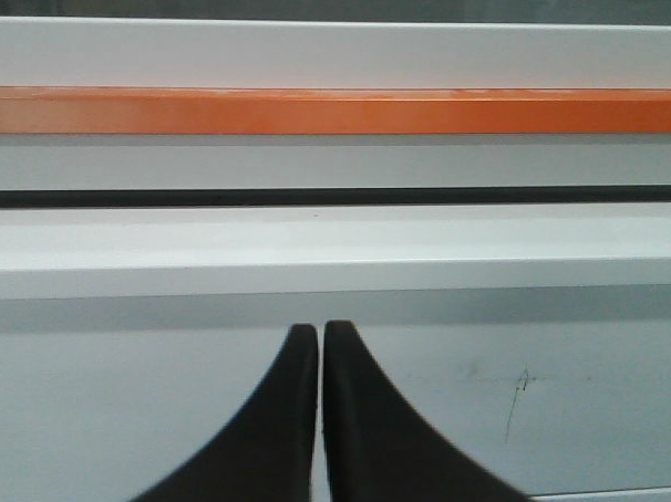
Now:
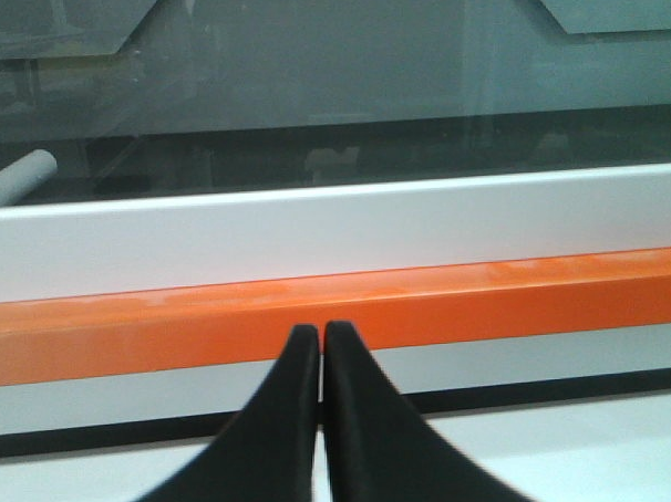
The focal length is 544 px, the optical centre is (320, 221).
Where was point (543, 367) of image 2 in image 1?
[488, 177]
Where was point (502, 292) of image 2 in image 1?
[459, 102]
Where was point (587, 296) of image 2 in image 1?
[518, 111]
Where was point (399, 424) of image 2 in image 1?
on the gripper
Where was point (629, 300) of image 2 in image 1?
[547, 116]
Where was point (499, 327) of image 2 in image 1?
[455, 129]
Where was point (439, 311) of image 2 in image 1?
[414, 112]
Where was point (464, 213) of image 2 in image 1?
[438, 48]
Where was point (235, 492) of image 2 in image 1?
on the gripper
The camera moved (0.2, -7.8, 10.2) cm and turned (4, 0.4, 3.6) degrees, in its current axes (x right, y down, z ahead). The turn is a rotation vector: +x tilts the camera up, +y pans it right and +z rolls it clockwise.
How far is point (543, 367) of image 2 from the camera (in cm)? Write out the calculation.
Same point in image 1: (488, 177)
Lens distortion: small
Corrected for the turn = (488, 177) rotated by (-4, -0.4, -3.6) degrees = (481, 205)
Parallax in y = 205 − 367 = -162 px
Pixels from centre = 205 − 221 = -16 px
Depth = (focal length × move down − pixels from centre × move ahead) / parallax = (544 × (-7.8) − (-16) × 10.2) / (-162) = (-4243.2 − (-163.2)) / (-162) = -4080 / (-162) = 25.2 cm
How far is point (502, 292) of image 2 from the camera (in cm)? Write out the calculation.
Same point in image 1: (459, 102)
Lens distortion: small
Corrected for the turn = (459, 102) rotated by (-4, -0.4, -3.6) degrees = (447, 133)
Parallax in y = 133 − 292 = -159 px
Pixels from centre = 133 − 221 = -88 px
Depth = (focal length × move down − pixels from centre × move ahead) / parallax = (544 × (-7.8) − (-88) × 10.2) / (-159) = (-4243.2 − (-897.6)) / (-159) = -3345.6 / (-159) = 21.0 cm
